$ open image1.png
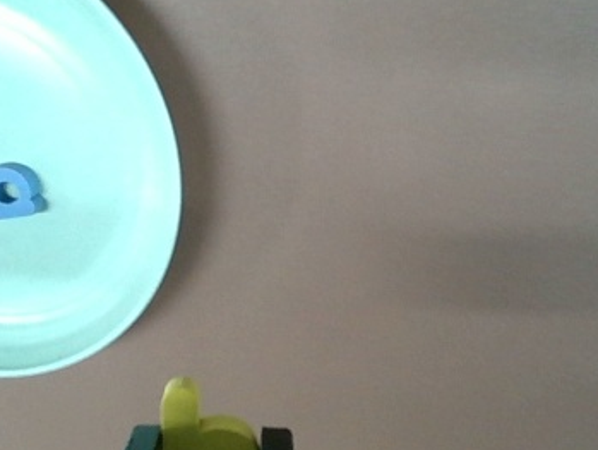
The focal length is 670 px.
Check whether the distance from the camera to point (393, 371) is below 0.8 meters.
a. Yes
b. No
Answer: a.
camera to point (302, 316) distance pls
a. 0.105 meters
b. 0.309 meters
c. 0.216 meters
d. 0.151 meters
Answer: b.
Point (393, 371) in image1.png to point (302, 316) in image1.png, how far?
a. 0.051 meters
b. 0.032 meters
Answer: a.
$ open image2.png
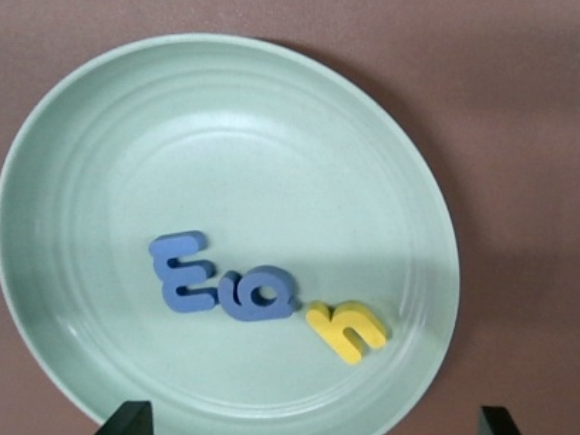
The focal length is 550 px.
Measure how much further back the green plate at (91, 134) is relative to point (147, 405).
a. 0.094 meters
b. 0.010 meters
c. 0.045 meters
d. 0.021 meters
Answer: a.
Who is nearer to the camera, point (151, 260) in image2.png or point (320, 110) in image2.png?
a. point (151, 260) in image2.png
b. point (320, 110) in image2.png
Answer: b.
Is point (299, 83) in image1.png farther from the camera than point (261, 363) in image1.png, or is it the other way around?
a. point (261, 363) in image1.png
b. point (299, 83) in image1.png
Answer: a.
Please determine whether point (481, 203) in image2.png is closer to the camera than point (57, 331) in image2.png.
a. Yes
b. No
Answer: a.
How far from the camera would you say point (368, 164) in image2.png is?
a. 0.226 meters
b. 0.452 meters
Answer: a.
